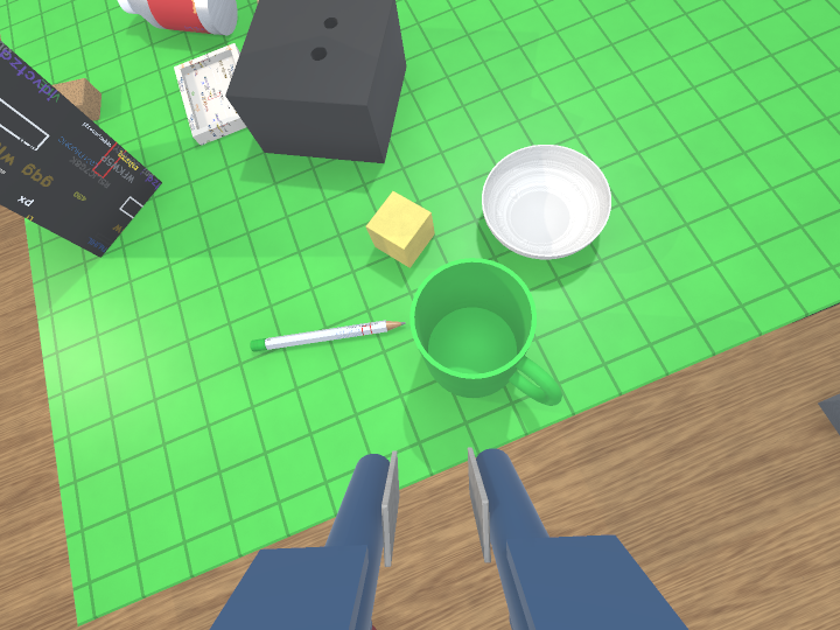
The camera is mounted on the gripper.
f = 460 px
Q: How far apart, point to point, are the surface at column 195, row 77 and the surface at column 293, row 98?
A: around 19.8 centimetres
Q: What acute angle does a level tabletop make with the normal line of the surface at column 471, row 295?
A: around 0 degrees
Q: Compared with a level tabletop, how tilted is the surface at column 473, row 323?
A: around 0 degrees
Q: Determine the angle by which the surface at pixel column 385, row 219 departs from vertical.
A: around 90 degrees
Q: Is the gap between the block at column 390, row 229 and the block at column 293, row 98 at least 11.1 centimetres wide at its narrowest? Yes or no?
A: no
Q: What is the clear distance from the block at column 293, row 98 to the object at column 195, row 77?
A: around 1.2 centimetres
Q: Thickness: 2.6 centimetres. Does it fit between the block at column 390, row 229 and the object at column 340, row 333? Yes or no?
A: yes
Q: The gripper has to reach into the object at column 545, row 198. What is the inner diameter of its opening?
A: around 10.3 centimetres
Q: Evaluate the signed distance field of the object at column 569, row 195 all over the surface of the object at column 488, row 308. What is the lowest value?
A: around 4.4 centimetres
